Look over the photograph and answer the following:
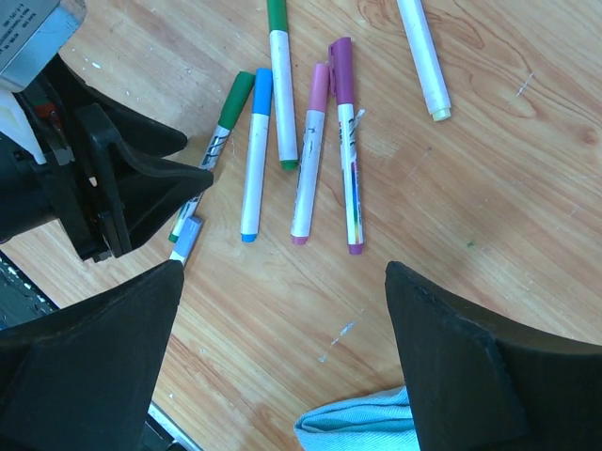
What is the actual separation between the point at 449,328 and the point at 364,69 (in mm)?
197

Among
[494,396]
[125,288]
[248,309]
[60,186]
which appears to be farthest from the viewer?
[248,309]

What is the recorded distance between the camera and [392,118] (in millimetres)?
239

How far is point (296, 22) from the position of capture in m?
0.248

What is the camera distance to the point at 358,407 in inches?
9.87

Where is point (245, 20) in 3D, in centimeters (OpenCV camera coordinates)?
(-3.7, -14.4, 25.8)

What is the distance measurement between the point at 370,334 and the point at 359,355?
0.75 inches

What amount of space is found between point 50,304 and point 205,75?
0.876 feet

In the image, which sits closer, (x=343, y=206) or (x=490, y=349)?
(x=490, y=349)

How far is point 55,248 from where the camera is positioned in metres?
0.338

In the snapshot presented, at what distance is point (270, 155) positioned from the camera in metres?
0.266

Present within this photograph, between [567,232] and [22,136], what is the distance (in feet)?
0.941

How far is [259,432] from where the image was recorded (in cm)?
30.1

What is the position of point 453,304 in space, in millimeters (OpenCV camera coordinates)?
(42, 22, 97)

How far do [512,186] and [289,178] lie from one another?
0.474 ft

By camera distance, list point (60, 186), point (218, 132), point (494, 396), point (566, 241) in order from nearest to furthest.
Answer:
point (494, 396) < point (60, 186) < point (566, 241) < point (218, 132)

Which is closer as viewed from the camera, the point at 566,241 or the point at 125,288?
the point at 125,288

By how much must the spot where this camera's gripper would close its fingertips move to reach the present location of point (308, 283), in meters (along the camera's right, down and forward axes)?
(0.014, 0.025, 0.122)

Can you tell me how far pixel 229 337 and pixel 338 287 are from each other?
101 mm

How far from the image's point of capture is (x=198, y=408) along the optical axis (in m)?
0.316

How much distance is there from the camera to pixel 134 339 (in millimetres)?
107

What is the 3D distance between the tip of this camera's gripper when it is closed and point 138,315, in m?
0.058

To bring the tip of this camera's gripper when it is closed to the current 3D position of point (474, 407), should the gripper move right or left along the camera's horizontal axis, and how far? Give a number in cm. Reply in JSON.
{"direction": "right", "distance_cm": 4.3}

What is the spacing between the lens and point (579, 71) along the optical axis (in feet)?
0.678

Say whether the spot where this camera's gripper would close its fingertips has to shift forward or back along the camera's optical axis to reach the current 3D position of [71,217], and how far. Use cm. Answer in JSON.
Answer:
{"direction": "forward", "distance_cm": 3.3}

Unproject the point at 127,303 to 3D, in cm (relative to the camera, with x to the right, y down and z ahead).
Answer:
(-4.8, 2.3, 10.3)

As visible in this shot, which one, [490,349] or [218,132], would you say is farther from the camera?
[218,132]
